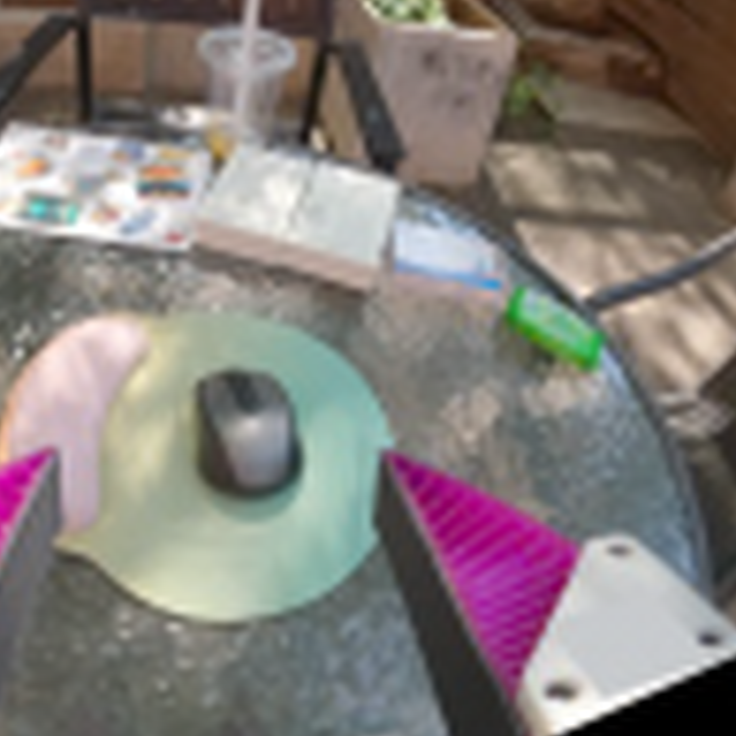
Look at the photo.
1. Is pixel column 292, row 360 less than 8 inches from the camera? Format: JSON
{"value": false}
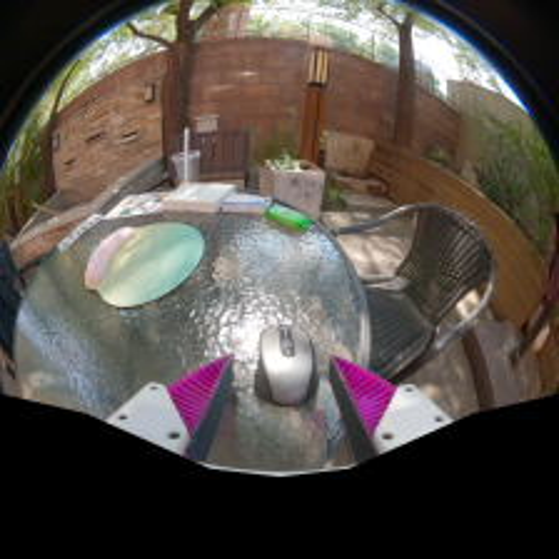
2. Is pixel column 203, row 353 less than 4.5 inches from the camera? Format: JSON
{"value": false}
